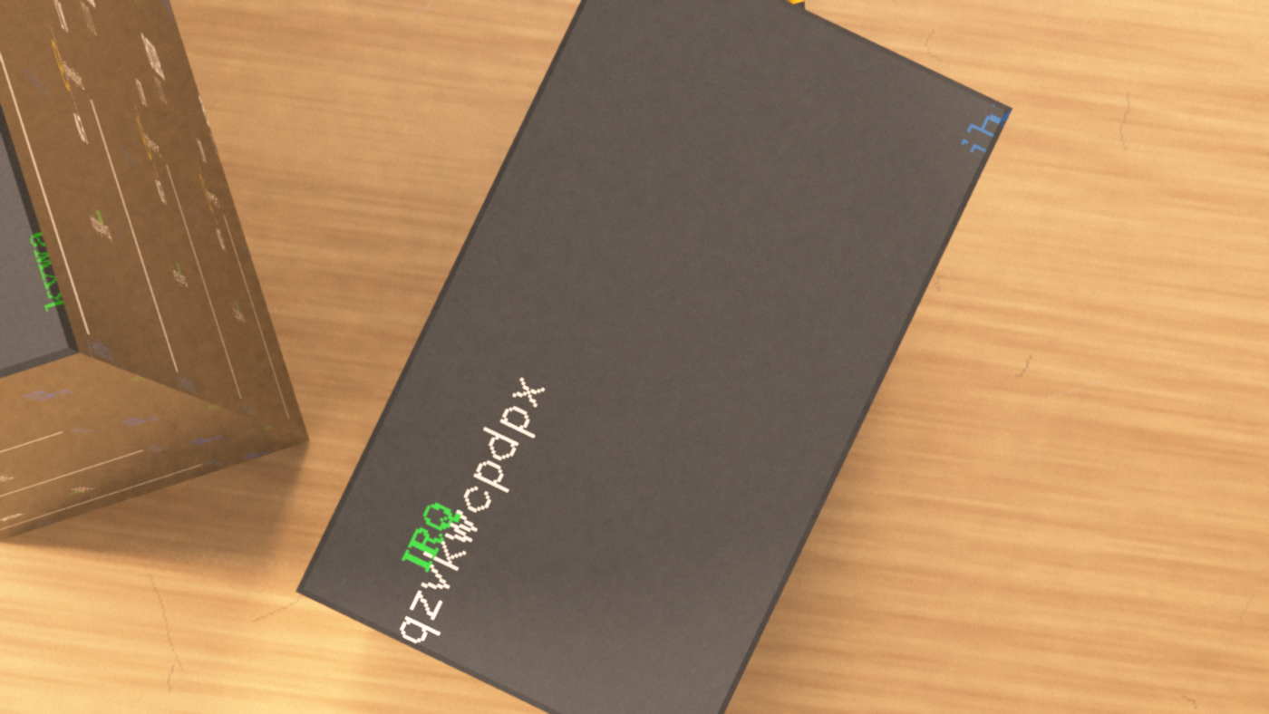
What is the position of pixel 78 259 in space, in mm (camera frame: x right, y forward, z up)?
(-59, 428, 10)

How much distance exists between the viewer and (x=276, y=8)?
0.70 metres

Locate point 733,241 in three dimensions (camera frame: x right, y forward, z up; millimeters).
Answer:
(13, 513, 15)

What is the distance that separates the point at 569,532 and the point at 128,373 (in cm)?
8.4

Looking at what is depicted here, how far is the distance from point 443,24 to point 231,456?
0.09 metres

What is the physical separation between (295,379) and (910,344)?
0.349 feet

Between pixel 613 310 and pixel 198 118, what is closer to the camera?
pixel 613 310

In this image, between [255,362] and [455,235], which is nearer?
[255,362]

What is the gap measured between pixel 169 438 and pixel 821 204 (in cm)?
11.1

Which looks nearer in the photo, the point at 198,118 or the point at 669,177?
the point at 669,177

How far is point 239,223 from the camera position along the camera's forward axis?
693 mm

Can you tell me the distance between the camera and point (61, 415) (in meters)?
0.47

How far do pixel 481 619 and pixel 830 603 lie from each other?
19.0cm

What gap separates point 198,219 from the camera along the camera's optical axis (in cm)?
60.7

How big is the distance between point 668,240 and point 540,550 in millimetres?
43

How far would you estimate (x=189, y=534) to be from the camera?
69.3cm

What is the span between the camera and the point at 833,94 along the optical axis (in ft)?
1.69

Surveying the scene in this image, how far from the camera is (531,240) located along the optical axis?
0.51 m

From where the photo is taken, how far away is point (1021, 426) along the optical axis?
2.277ft

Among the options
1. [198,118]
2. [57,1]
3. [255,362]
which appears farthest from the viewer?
[198,118]

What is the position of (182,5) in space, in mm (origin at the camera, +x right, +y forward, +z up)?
(-78, 698, 61)

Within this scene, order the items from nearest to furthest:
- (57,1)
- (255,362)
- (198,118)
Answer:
(57,1)
(255,362)
(198,118)

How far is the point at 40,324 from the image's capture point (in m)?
0.40
